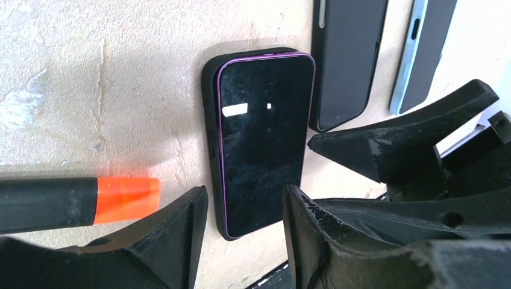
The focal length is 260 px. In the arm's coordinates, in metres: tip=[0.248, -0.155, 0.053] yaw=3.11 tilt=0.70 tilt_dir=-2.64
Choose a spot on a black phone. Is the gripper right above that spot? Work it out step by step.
Black phone: at (256, 84)
Where the gripper would land: (217, 164)
Offset right in the image ≈ 0.028 m
Offset up in the image ≈ 0.050 m
Image right, in the arm's axes = (cos(yaw), sin(yaw)) = (cos(3.11), sin(3.11)) = (-1.000, 0.032)
Image up, in the arm's axes = (-sin(yaw), cos(yaw)) = (-0.032, -1.000)
Move = offset right × image right + offset up × image up = 0.028 × (-1.000, 0.032) + 0.050 × (-0.032, -1.000) = (-0.030, -0.049) m
Target = tip + move = (0.248, -0.155) + (-0.030, -0.049) = (0.218, -0.204) m
Length of the move = √((-0.030)² + (-0.049)²) = 0.057 m
Lined up (within 0.02 m)? 0.057 ≥ 0.02, so no
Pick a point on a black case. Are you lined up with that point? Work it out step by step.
Black case: at (208, 77)
Where the gripper would land: (217, 164)
Offset right in the image ≈ 0.000 m
Offset up in the image ≈ 0.057 m
Image right, in the arm's axes = (cos(yaw), sin(yaw)) = (cos(3.11), sin(3.11)) = (-1.000, 0.032)
Image up, in the arm's axes = (-sin(yaw), cos(yaw)) = (-0.032, -1.000)
Move = offset right × image right + offset up × image up = 0.000 × (-1.000, 0.032) + 0.057 × (-0.032, -1.000) = (-0.002, -0.057) m
Target = tip + move = (0.248, -0.155) + (-0.002, -0.057) = (0.246, -0.212) m
Length of the move = √((-0.002)² + (-0.057)²) = 0.057 m
Lined up (within 0.02 m)? 0.057 ≥ 0.02, so no
